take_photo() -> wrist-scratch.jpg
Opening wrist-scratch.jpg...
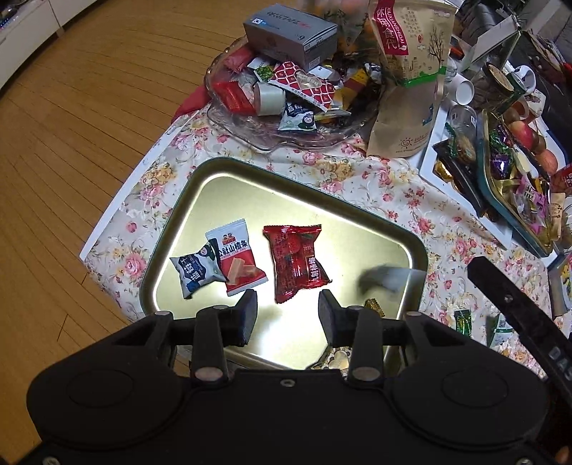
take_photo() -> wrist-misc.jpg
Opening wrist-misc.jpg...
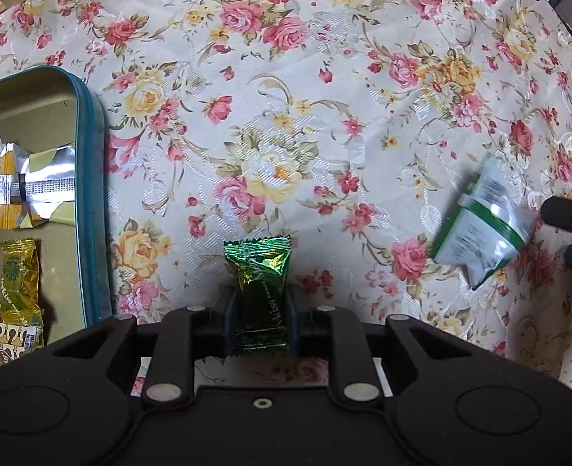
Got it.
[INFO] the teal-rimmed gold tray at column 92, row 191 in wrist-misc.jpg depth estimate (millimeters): 142
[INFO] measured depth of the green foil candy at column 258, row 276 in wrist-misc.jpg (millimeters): 146
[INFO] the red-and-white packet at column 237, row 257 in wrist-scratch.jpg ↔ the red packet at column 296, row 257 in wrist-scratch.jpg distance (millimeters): 63
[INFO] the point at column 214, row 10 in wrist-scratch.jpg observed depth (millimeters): 823
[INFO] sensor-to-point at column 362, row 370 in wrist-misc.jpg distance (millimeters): 70
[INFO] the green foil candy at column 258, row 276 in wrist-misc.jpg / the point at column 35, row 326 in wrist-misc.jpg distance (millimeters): 130
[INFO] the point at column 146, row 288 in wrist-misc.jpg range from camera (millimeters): 160
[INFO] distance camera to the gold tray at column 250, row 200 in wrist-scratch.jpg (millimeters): 310
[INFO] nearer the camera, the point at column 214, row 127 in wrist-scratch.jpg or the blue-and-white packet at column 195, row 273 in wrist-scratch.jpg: blue-and-white packet at column 195, row 273 in wrist-scratch.jpg
